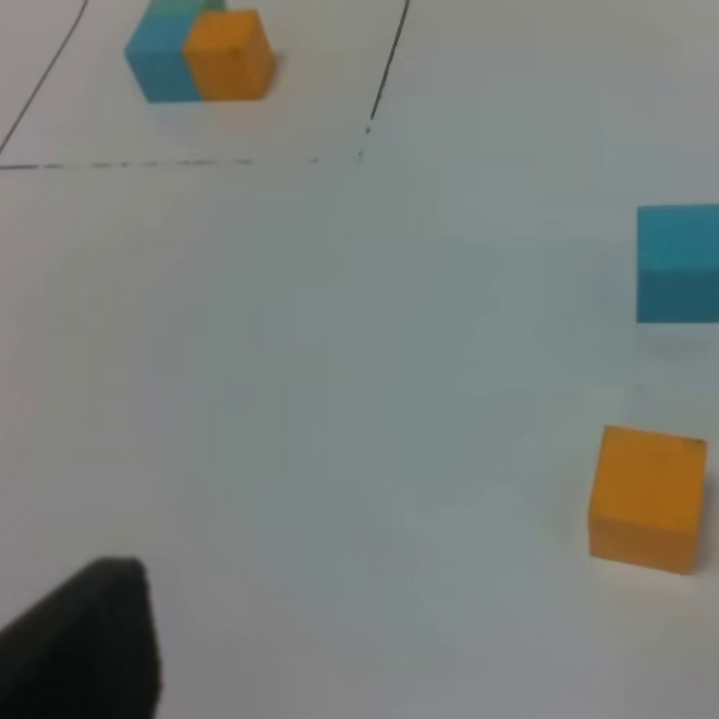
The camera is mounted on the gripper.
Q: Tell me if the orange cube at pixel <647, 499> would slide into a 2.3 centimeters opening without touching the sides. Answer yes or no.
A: no
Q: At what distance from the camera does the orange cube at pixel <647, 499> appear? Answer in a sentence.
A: The orange cube at pixel <647, 499> sits 34.6 centimeters from the camera.
